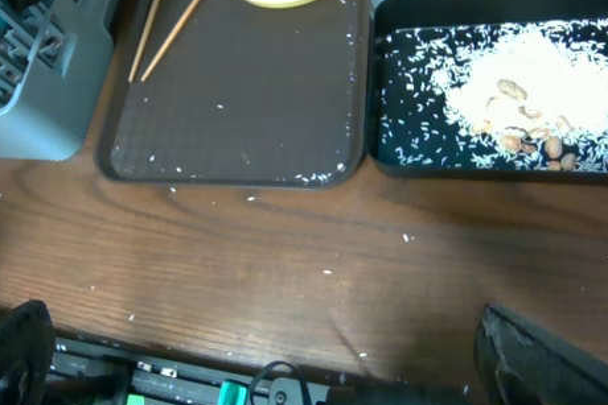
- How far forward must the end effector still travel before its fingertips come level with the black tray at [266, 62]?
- About 42.0 cm
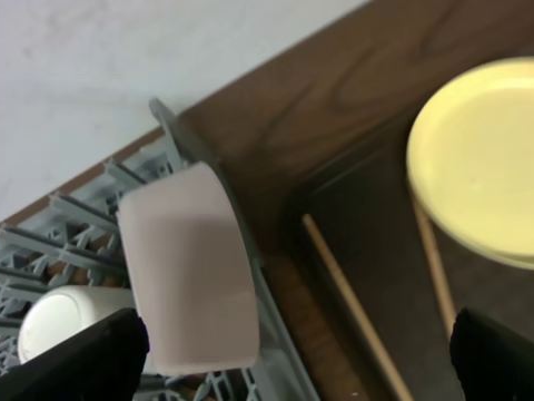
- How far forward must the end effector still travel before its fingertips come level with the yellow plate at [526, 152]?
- About 21.6 cm
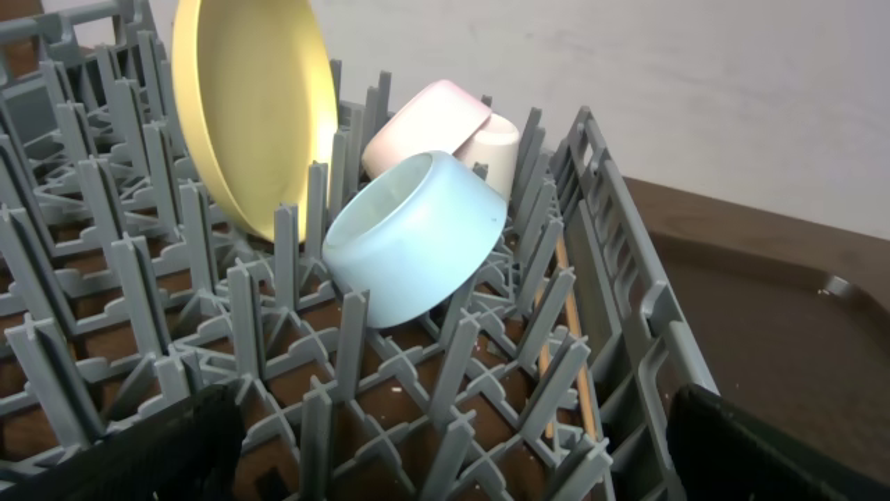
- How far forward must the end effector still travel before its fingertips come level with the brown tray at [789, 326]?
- About 26.5 cm
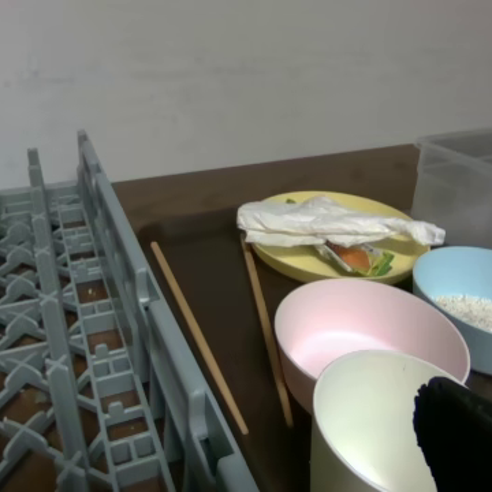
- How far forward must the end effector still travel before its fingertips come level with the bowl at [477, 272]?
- About 25.8 cm
